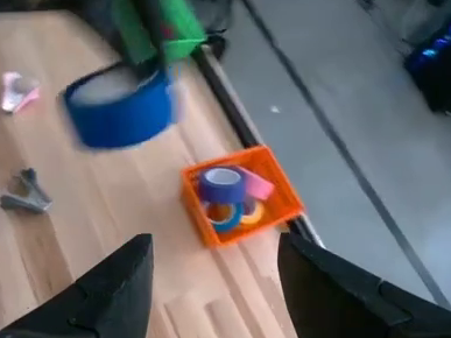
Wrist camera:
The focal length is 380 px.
After a vertical flip of this frame, where would the blue tape roll near column 120, row 122 appear: right or left?
=> left
Would a robot that believes the pink roll near column 260, row 188 is further left than the blue tape roll near column 120, row 122 in this view be mistaken?
=> yes
If a fog effect that thickens with distance were added to this image, which of the blue tape roll near column 120, row 122 or the pink roll near column 260, row 188 would look more washed out?
=> the pink roll
If y coordinates were measured upward from the bottom edge of the photo, which of the pink roll near column 260, row 188 or the blue tape roll near column 120, row 122 would have the smaller y?
=> the pink roll
Does the blue tape roll near column 120, row 122 fall short of being as close to the camera as the pink roll near column 260, row 188?
=> no
